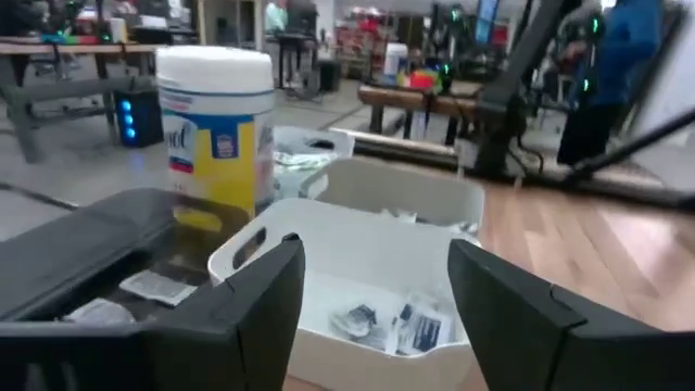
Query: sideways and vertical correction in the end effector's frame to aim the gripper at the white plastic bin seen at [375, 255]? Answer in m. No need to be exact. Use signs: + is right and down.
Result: (0.01, 0.12)
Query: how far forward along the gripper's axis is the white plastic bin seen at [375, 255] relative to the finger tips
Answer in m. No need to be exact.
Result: 0.21
